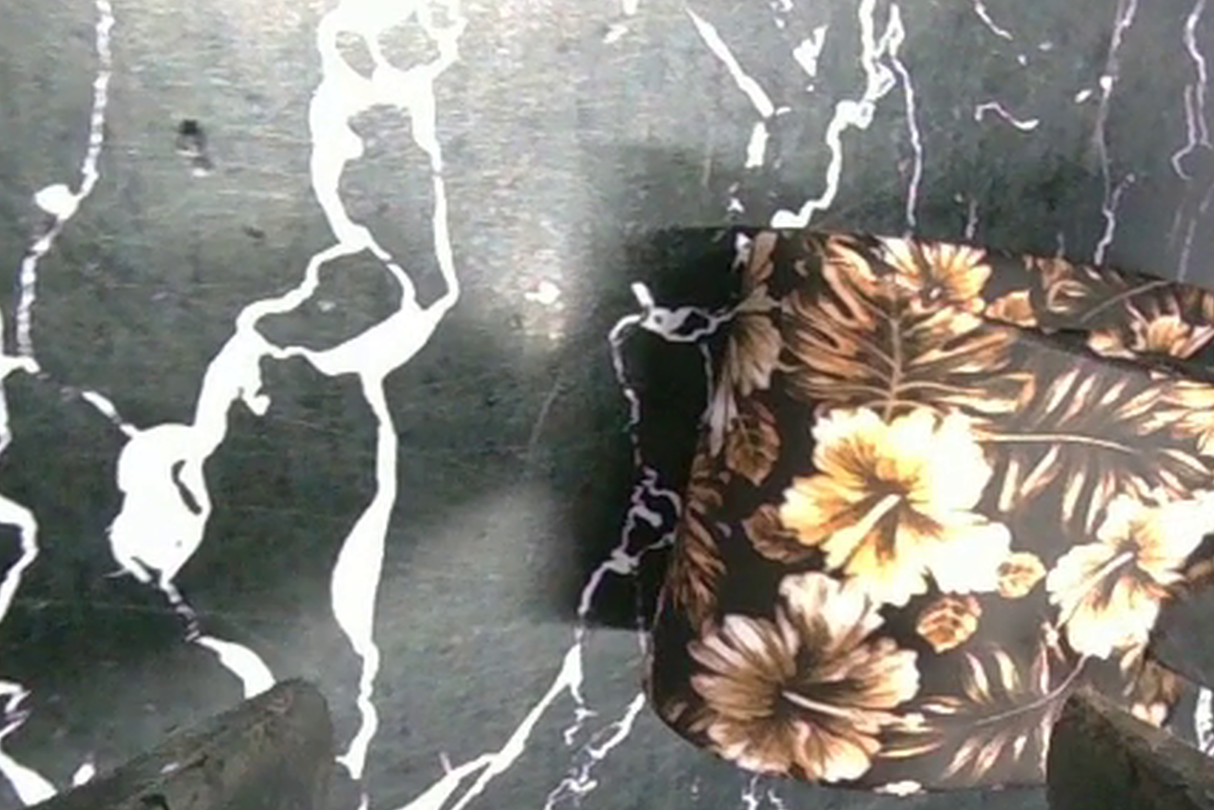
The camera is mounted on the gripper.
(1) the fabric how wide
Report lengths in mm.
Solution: 74
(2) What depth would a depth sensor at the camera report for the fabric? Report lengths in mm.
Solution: 155
